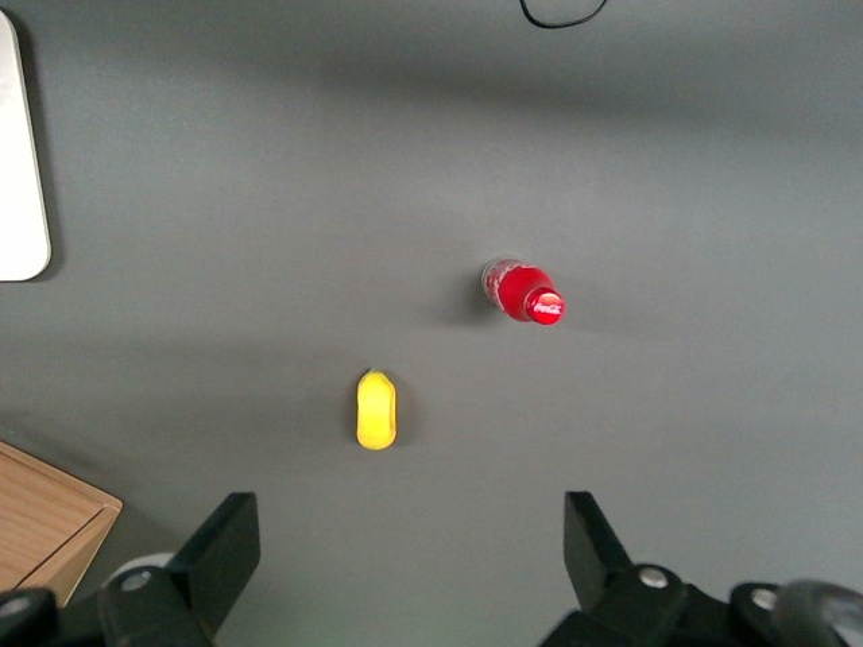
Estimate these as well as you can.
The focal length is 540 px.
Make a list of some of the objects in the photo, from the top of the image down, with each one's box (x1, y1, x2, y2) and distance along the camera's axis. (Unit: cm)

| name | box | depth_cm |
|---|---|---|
| red soda bottle | [481, 259, 565, 325] | 45.7 |
| yellow object | [357, 369, 396, 450] | 57.1 |

